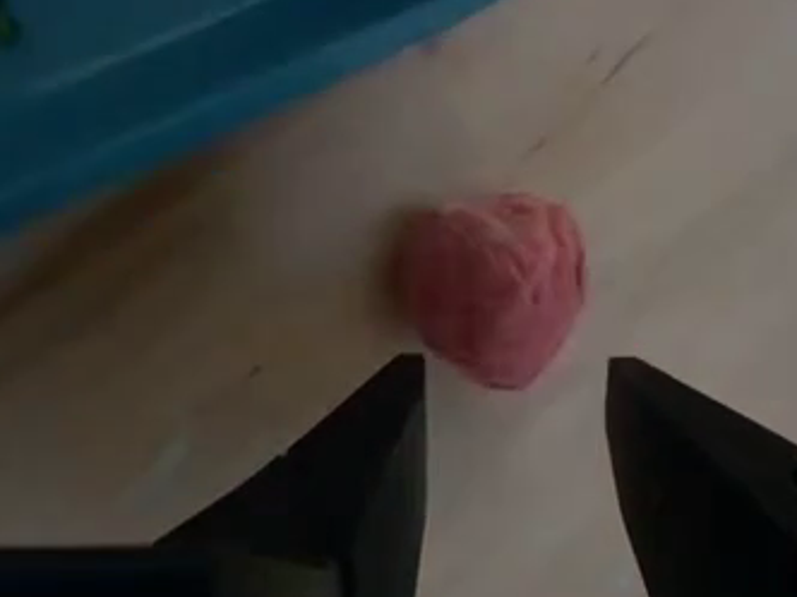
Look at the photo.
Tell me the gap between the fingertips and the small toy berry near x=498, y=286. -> Approximately 16 millimetres.
